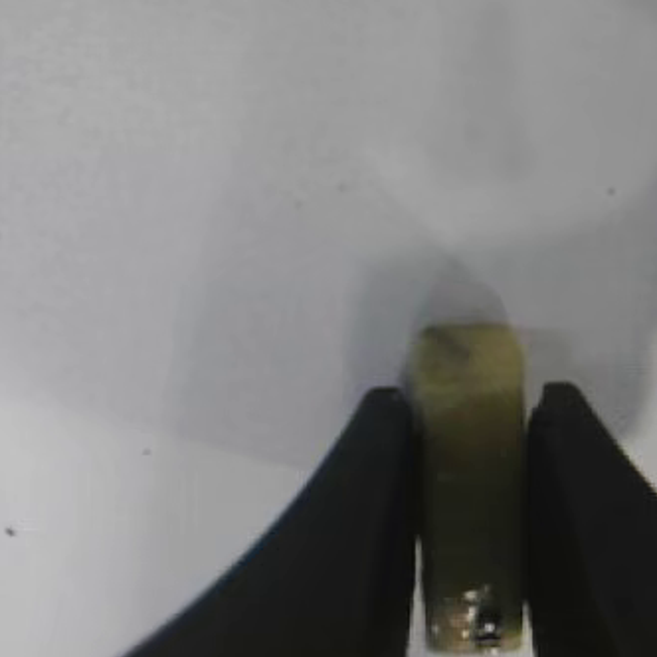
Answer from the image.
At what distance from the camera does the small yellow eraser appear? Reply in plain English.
I'd say 0.107 metres.
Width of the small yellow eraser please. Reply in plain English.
Approximately 0.011 metres.
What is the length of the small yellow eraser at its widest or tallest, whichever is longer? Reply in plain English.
It comes to about 0.037 metres.
